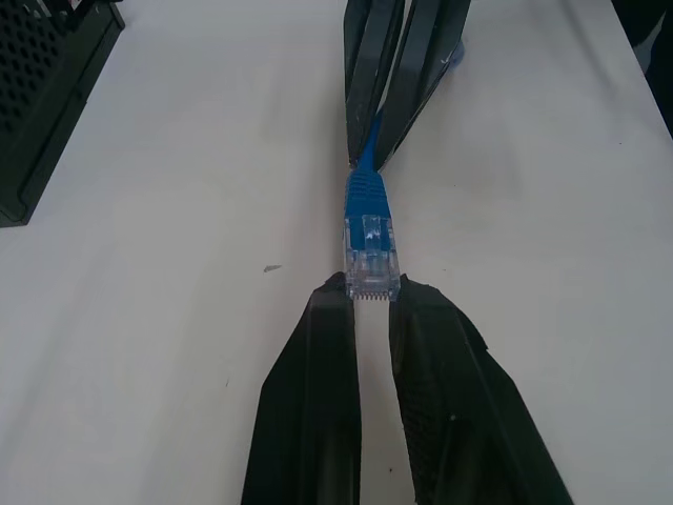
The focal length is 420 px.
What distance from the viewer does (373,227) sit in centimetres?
10.4

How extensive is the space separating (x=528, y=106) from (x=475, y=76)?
0.034 meters

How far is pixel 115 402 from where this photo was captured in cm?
13.6

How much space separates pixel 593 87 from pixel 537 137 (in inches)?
2.03

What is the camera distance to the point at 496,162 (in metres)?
0.184

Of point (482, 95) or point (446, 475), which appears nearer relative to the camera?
point (446, 475)

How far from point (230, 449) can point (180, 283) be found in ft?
0.217

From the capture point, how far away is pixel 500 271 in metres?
0.153

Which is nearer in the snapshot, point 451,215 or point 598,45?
point 451,215

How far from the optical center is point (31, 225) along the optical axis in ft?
0.620

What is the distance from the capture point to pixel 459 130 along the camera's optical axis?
197mm

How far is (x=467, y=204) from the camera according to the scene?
6.76 inches

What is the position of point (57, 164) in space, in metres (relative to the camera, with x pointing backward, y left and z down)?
(-0.211, 0.145, -0.047)

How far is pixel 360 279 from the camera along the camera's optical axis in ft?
0.303

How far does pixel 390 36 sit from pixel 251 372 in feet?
0.363

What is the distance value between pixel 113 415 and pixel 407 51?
142 millimetres

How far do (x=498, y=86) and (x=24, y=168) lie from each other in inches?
9.26

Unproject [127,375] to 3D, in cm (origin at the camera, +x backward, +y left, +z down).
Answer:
(-14.1, 7.2, 4.1)

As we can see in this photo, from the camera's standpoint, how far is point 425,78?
0.111 meters

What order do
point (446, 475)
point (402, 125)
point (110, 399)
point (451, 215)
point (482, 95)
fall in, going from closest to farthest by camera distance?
point (446, 475)
point (402, 125)
point (110, 399)
point (451, 215)
point (482, 95)

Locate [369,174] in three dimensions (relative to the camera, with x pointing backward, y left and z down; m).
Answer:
(-0.123, -0.009, -0.024)

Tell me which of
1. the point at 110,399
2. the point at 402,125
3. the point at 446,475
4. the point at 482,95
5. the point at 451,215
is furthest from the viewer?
the point at 482,95

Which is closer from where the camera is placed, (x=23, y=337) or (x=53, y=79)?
(x=23, y=337)
